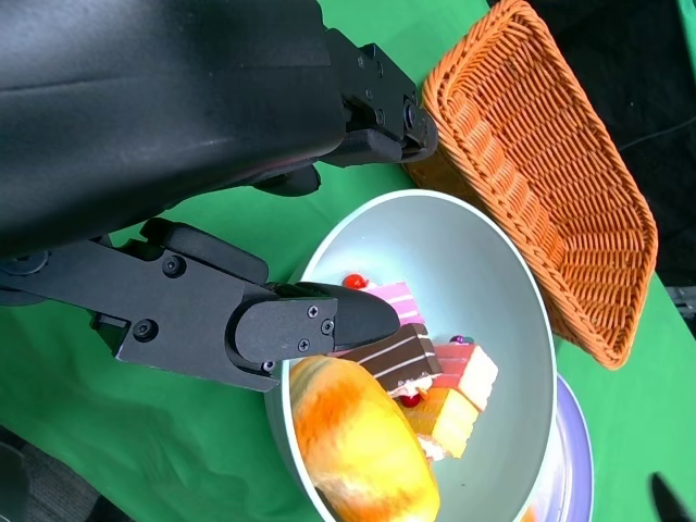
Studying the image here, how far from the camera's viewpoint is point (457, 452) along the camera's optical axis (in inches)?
9.80

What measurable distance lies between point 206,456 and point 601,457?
441 mm

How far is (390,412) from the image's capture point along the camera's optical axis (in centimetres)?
18.9

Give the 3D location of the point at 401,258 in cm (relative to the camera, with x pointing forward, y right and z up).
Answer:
(30.5, 3.3, 0.3)

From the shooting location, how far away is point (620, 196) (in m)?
0.455

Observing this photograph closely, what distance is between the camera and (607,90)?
79.0 cm

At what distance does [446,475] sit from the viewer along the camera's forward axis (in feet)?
0.932

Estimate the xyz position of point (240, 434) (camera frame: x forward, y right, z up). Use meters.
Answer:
(0.266, -0.072, -0.107)

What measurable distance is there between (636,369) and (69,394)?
61.8 centimetres

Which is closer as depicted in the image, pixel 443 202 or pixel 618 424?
pixel 443 202

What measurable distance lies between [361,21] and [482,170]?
192 millimetres

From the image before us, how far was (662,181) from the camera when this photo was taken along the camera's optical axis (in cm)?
85.2

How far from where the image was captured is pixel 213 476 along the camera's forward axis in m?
0.256

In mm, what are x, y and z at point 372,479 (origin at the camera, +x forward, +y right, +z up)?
(180, 7, -92)

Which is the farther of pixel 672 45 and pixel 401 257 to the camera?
pixel 672 45

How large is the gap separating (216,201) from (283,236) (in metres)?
0.051

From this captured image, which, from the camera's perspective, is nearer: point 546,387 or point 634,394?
point 546,387

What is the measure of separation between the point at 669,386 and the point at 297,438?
2.070 ft

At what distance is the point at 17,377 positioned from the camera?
21.3 centimetres

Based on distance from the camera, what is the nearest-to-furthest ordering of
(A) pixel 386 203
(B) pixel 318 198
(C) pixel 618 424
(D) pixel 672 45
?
(A) pixel 386 203, (B) pixel 318 198, (C) pixel 618 424, (D) pixel 672 45

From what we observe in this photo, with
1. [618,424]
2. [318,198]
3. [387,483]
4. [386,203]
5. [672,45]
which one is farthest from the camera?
[672,45]

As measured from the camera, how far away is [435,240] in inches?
11.48

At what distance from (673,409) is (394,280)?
21.35 inches
